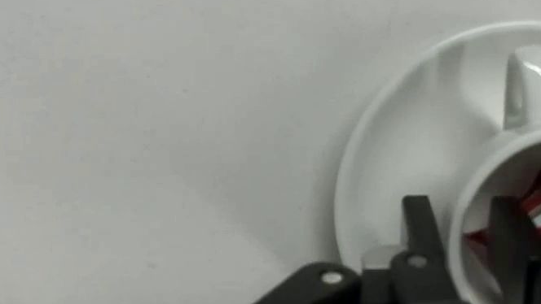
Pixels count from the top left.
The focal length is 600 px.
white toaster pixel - White toaster not visible
depth of the white saucer at (x=380, y=181) - 194 mm
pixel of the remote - Not in frame
